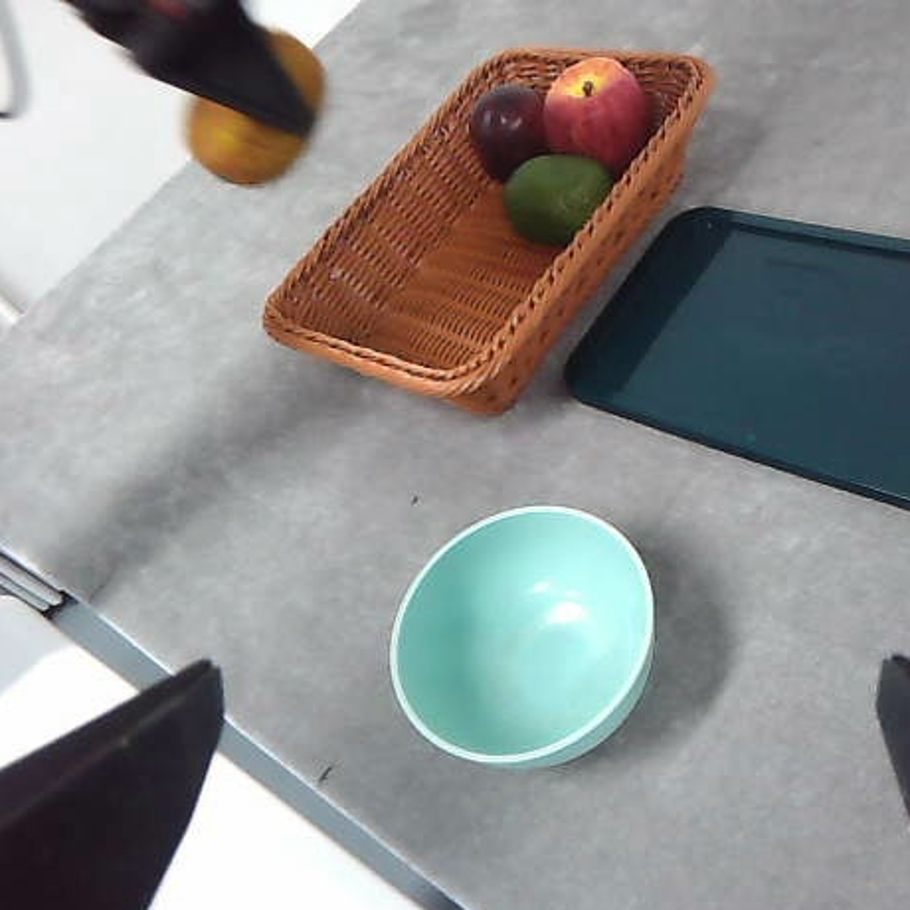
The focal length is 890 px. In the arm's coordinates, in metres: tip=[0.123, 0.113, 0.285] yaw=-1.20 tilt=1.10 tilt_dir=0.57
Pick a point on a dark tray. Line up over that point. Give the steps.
Dark tray: pixel (855, 364)
Going straight down, the gripper lands: below the picture
Gap right in the picture: about 0.076 m
Gap up in the picture: about 0.289 m
Picture right, in the arm's axes = (cos(yaw), sin(yaw)) = (cos(-1.20), sin(-1.20)) = (0.362, -0.932)
Picture up, in the arm's axes = (-sin(yaw), cos(yaw)) = (0.932, 0.362)
Move = gap right * picture right + gap up * picture up = 0.076 * (0.362, -0.932) + 0.289 * (0.932, 0.362) = (0.297, 0.034) m
Goal = tip + move = (0.123, 0.113) + (0.297, 0.034) = (0.420, 0.147) m
Length of the move = sqrt(0.297^2 + 0.034^2) = 0.299 m
Lined up already (within 0.02 m)? 0.299 >= 0.02, so no
